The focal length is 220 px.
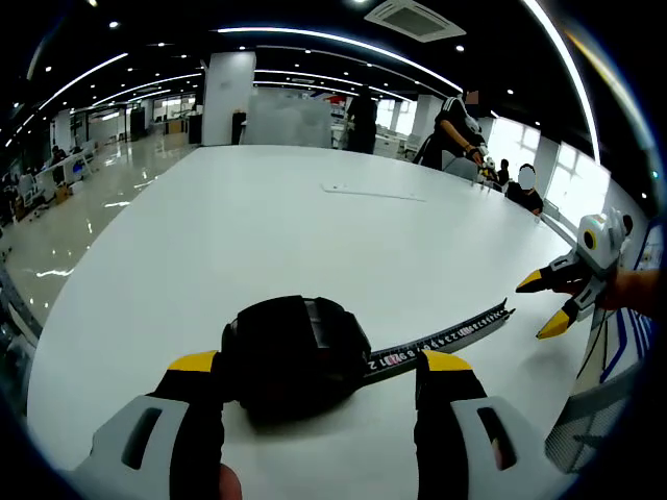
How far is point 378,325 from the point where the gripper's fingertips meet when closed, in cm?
10.3

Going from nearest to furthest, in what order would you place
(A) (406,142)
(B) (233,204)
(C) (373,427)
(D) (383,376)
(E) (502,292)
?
(C) (373,427) → (D) (383,376) → (E) (502,292) → (B) (233,204) → (A) (406,142)

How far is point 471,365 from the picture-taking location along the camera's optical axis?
0.564 feet

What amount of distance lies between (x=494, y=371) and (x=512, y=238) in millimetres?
555

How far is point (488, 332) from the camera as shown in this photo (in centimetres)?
20.6

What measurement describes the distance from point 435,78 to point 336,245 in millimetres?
5805

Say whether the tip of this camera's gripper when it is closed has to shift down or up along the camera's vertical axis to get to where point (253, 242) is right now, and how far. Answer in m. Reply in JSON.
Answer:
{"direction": "up", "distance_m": 0.075}

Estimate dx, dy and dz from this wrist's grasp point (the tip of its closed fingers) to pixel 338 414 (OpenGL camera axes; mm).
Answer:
(3, -57, -15)

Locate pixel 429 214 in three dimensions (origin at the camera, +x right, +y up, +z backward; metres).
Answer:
(0.245, 0.098, -0.495)

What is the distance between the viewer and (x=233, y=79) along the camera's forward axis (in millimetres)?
3145

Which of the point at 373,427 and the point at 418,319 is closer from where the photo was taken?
the point at 373,427

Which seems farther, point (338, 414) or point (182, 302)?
point (182, 302)

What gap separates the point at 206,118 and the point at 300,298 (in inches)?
198.03

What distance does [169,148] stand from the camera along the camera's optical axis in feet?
12.186

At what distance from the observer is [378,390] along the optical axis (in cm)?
15.0

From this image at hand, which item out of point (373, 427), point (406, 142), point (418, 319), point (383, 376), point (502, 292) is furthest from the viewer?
point (406, 142)

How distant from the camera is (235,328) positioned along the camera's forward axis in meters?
0.103

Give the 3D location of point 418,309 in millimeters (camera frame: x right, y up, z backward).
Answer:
(101, -63, -230)

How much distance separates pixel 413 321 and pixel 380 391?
0.298ft

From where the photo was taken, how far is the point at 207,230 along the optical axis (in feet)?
0.948

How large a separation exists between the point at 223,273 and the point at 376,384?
0.631 feet

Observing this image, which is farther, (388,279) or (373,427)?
(388,279)

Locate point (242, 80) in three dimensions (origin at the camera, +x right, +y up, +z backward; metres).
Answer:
(-1.771, 3.540, -3.227)

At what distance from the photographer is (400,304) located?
23.4cm

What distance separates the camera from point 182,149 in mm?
3610

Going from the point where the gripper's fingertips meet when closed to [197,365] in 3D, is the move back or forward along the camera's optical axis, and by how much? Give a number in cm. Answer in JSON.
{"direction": "back", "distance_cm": 3.5}

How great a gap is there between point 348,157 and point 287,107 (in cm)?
45.3
